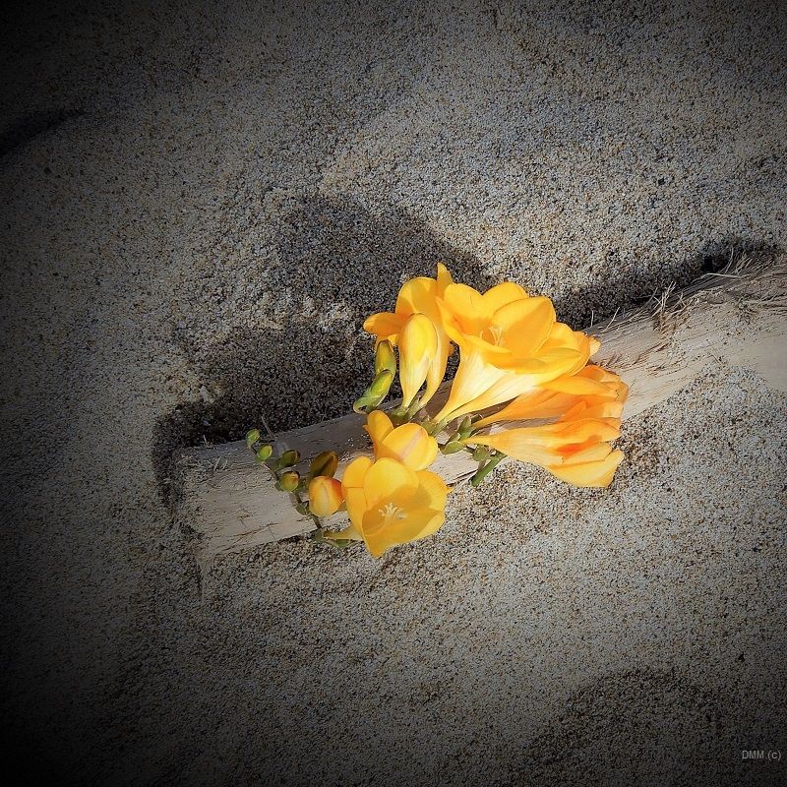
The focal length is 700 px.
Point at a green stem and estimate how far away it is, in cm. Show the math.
Pixel: (294, 497)
Edges: (263, 462), (322, 527)
Span in the image = √((322 - 263)² + (527 - 462)²) = 88 px
Actual span ≈ 3.6 cm
Depth = focal length · actual span / span in the image = 700 · 3.6 / 88 = 28.6 cm
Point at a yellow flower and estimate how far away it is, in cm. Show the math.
Pixel: (505, 345)
Edges: (459, 349), (595, 339)
Span in the image = √((595 - 459)² + (349 - 339)²) = 136 px
Actual span ≈ 5.0 cm
Depth = focal length · actual span / span in the image = 700 · 5.0 / 136 = 25.7 cm
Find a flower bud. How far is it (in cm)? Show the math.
Pixel: (416, 354)
Edges: (407, 406), (423, 314)
Span in the image = √((423 - 407)² + (406 - 314)²) = 93 px
Actual span ≈ 3.5 cm
Depth = focal length · actual span / span in the image = 700 · 3.5 / 93 = 26.3 cm
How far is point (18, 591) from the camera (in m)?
0.355
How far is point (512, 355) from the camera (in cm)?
24.6
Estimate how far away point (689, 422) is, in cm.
38.1
